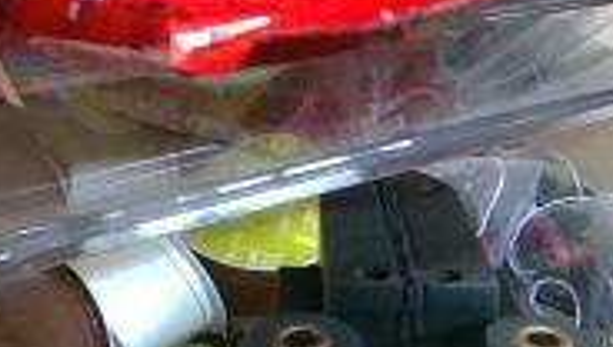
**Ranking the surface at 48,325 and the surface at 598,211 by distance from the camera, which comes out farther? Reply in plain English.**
The surface at 598,211, it's more distant.

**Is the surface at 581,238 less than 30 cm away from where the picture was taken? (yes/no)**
Yes

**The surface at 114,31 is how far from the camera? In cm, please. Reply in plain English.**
Maybe 4.6 cm.

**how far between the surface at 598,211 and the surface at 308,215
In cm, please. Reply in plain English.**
Roughly 11.4 cm in a straight line.

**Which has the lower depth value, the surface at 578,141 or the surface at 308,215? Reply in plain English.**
It looks like the surface at 308,215 is nearer.

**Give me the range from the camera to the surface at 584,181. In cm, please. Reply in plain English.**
It's 26.7 cm away.

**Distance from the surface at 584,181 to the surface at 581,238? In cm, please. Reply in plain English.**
They're about 3.1 cm apart.

